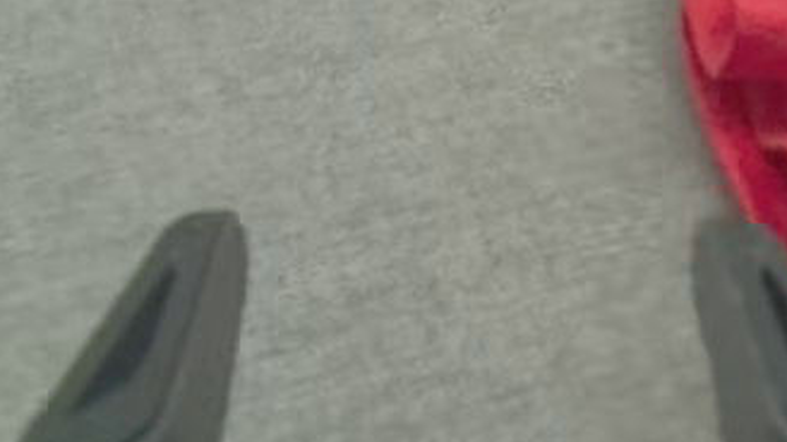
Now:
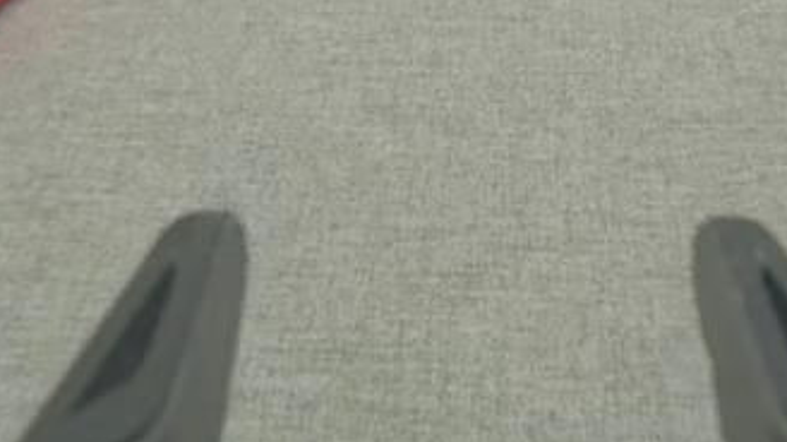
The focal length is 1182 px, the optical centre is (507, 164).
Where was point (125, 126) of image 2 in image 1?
out of view
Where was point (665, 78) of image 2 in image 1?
out of view
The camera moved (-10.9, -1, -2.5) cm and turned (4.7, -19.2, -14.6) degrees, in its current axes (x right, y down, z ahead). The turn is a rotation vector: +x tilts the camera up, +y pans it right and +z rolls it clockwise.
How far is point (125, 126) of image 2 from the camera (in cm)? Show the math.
Match in image 1: out of view, so can't triangulate
Estimated depth ≈ 24.2 cm
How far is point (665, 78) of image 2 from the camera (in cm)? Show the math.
Match in image 1: out of view, so can't triangulate
Estimated depth ≈ 25.0 cm
